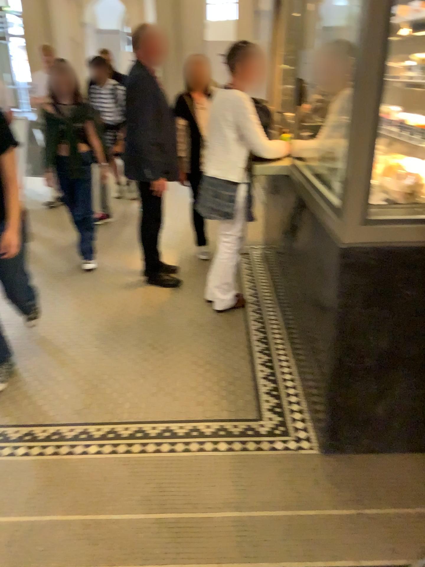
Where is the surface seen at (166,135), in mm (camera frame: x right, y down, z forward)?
(-321, -992, 3180)

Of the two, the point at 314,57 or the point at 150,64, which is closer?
the point at 314,57

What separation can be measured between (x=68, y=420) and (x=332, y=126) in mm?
2093

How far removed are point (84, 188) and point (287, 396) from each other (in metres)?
2.54

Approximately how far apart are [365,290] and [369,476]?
0.78 m

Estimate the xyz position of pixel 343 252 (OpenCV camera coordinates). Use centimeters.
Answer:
(45, -10, 164)

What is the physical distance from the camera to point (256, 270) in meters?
3.80

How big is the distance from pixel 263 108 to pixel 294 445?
190 centimetres

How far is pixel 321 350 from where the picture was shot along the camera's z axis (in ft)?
6.18

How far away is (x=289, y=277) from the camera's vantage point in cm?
257

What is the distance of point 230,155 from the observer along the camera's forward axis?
8.84 ft

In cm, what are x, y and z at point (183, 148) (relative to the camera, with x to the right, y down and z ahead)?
(-23, -104, 365)

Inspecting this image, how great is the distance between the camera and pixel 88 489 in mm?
1850

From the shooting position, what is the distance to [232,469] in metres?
1.93

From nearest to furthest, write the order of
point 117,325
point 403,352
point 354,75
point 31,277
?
point 354,75 → point 403,352 → point 31,277 → point 117,325

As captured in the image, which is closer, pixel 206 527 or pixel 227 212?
pixel 206 527

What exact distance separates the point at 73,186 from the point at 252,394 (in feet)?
8.08

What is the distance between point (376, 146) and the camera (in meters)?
1.96

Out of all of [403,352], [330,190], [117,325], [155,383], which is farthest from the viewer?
[117,325]

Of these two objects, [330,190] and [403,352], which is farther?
[330,190]

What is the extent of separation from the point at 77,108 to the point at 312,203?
267 centimetres

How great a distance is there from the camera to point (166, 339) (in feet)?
9.47

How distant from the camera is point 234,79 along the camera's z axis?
2.61 m
